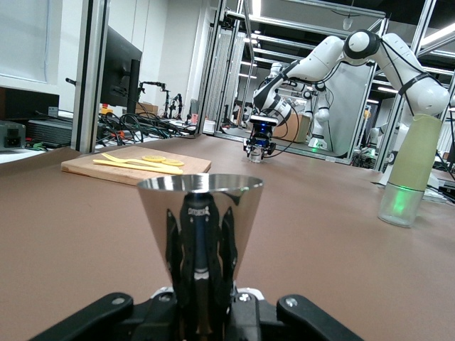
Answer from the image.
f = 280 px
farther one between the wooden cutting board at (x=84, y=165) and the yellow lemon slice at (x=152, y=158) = the yellow lemon slice
